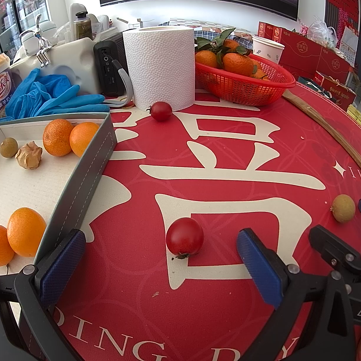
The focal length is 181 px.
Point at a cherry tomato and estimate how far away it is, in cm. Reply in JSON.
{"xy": [184, 236], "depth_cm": 9.6}
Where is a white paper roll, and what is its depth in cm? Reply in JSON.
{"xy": [162, 67], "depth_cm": 15.7}
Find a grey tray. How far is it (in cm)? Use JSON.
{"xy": [88, 167], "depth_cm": 12.5}
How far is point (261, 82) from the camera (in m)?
0.15
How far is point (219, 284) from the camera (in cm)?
9.4
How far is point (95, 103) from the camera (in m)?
0.20
